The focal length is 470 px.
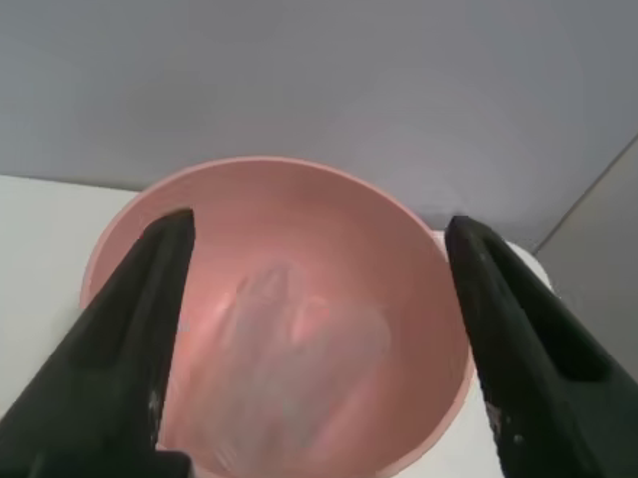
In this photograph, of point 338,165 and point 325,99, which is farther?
point 338,165

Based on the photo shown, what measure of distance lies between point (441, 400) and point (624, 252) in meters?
0.255

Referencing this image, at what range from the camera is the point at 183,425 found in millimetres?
192

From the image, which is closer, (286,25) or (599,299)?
(286,25)

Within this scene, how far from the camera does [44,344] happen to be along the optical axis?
0.721 ft

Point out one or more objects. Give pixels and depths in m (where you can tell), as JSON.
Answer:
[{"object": "bowl", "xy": [283, 168], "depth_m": 0.231}, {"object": "clear tube", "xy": [283, 362]}]

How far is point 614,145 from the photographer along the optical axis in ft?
0.923

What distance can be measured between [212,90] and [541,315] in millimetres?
204

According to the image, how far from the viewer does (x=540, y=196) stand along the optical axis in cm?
31.0

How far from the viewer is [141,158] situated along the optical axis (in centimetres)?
27.7

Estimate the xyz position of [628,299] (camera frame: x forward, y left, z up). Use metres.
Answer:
(0.394, -0.246, -0.048)

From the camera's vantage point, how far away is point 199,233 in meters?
0.225

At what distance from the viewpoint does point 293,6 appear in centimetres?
21.5

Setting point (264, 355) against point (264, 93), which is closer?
point (264, 355)

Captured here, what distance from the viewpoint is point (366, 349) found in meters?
0.228

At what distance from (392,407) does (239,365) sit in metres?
0.072

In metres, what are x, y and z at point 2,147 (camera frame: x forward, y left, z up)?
(0.267, 0.190, 0.055)

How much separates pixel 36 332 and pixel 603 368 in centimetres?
23.7
